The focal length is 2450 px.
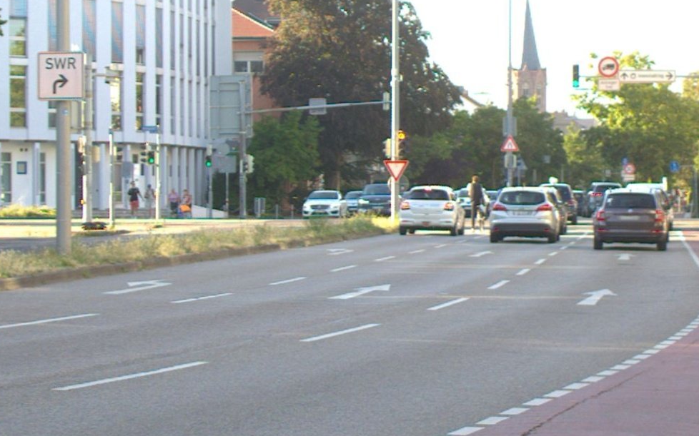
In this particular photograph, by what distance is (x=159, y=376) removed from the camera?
60.5ft

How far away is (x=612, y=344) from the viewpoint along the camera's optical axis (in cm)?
2311

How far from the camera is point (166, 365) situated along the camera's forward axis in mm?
19409

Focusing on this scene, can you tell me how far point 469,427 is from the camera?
14.9m

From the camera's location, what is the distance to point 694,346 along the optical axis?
2316 centimetres

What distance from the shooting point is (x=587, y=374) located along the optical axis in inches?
759

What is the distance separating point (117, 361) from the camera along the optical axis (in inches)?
782

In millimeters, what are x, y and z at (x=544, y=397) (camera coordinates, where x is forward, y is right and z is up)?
(17179, 1367, -1252)

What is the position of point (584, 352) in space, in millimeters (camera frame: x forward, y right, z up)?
(22067, 2103, -1202)

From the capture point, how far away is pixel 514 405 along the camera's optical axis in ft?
54.3

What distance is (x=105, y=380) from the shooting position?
1775cm
